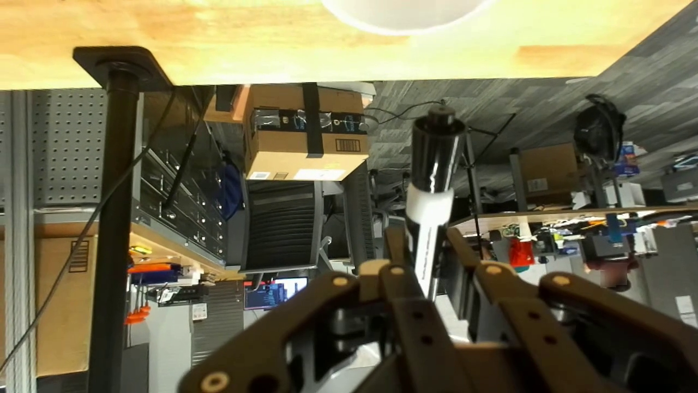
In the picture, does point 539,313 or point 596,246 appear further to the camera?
point 596,246

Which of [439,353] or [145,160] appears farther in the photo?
[145,160]

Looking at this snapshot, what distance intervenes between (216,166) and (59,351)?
168.0 cm

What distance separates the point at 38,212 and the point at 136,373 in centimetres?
201.0

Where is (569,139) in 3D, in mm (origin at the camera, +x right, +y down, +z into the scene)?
(1883, -512, 3446)

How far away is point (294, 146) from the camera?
1.114 m

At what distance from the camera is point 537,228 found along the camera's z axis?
11.295 feet

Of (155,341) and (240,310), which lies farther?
(240,310)

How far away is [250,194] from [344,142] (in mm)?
1202

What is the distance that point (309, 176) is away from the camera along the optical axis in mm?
1323

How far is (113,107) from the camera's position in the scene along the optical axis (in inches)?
16.65

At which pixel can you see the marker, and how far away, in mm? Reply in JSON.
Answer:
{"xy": [431, 202], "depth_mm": 145}

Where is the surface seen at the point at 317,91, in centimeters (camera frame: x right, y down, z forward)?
(-9.8, -31.8, 118.3)

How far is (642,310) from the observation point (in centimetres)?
10.7

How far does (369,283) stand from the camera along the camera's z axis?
0.421 feet

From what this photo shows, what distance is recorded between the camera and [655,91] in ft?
8.752

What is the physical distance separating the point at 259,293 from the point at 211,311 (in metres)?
0.729

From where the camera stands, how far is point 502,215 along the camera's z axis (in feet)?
9.423
